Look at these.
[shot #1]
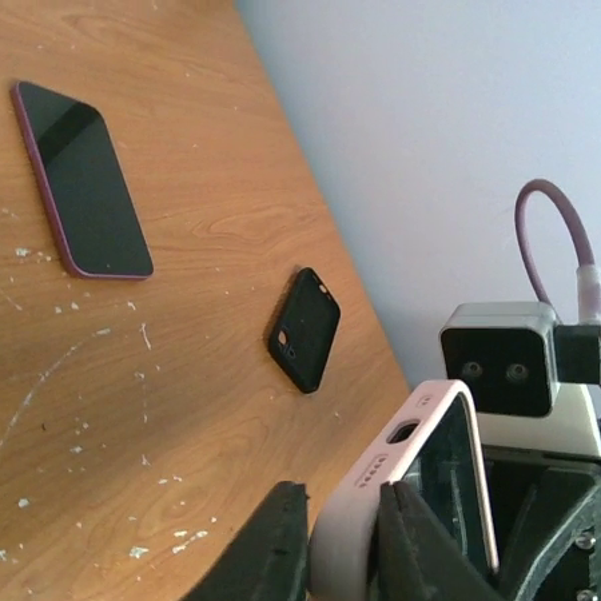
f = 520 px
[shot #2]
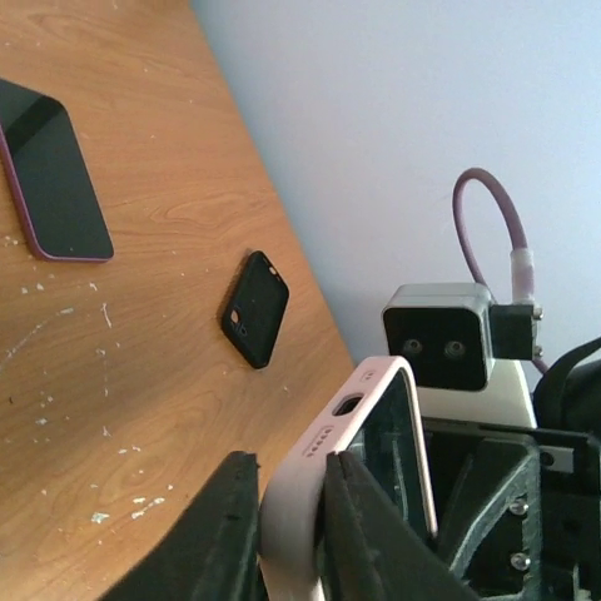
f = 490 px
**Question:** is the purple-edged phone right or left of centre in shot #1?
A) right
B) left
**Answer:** B

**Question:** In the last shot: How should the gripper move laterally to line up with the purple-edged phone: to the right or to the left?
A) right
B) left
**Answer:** B

